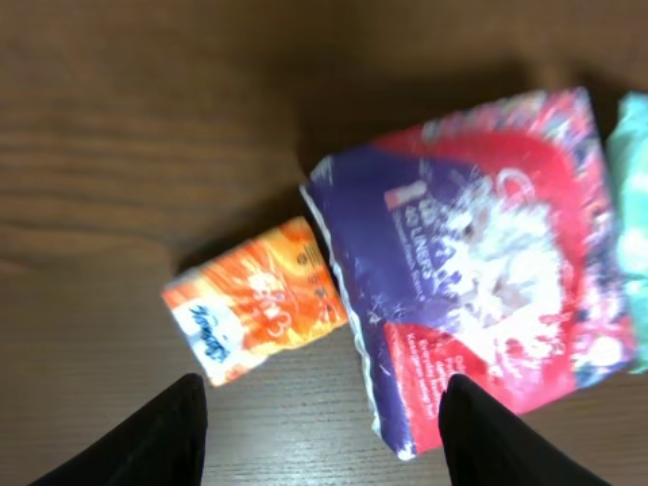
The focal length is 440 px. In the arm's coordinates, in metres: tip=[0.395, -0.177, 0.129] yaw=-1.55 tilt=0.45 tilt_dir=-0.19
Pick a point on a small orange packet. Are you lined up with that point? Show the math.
Small orange packet: at (254, 303)
Going straight down, the gripper lands at: (295, 314)
Error right in the image ≈ -0.019 m
Error up in the image ≈ 0.005 m
Image right, in the arm's axes = (cos(yaw), sin(yaw)) = (cos(-1.55), sin(-1.55)) = (0.021, -1.000)
Image up, in the arm's axes = (-sin(yaw), cos(yaw)) = (1.000, 0.021)
Move = error right * image right + error up * image up = -0.019 * (0.021, -1.000) + 0.005 * (1.000, 0.021) = (0.005, 0.019) m
Goal = tip + move = (0.395, -0.177) + (0.005, 0.019) = (0.400, -0.158) m
Length of the move = sqrt(0.005^2 + 0.019^2) = 0.01965 m
Lined up (within 0.02 m)? 0.01965 < 0.02, so yes
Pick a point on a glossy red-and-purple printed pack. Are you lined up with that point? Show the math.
Glossy red-and-purple printed pack: at (461, 208)
Going straight down, the gripper lands at: (295, 314)
Error right in the image ≈ 0.062 m
Error up in the image ≈ 0.047 m
Image right, in the arm's axes = (cos(yaw), sin(yaw)) = (cos(-1.55), sin(-1.55)) = (0.021, -1.000)
Image up, in the arm's axes = (-sin(yaw), cos(yaw)) = (1.000, 0.021)
Move = error right * image right + error up * image up = 0.062 * (0.021, -1.000) + 0.047 * (1.000, 0.021) = (0.048, -0.061) m
Goal = tip + move = (0.395, -0.177) + (0.048, -0.061) = (0.443, -0.238) m
Length of the move = sqrt(0.048^2 + (-0.061)^2) = 0.078 m
Lined up (within 0.02 m)? 0.078 >= 0.02, so no
